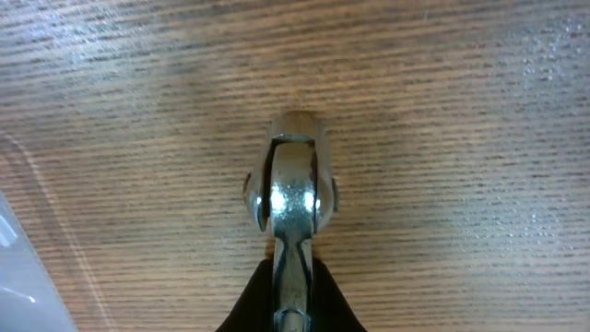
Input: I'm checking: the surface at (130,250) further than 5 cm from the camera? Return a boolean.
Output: true
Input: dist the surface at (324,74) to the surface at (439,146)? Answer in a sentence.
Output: The surface at (324,74) and the surface at (439,146) are 3.6 cm apart.
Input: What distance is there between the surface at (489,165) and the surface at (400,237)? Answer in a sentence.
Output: Measured point to point, the surface at (489,165) and the surface at (400,237) are 3.1 cm apart.
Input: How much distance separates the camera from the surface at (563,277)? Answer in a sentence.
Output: The camera's distance to the surface at (563,277) comes out to 9.1 cm.
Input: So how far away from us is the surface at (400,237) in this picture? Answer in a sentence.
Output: The camera sees the surface at (400,237) at a depth of 9.0 cm.
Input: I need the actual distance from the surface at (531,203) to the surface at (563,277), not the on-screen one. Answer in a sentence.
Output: Between the surface at (531,203) and the surface at (563,277), the distance is 3.0 cm.
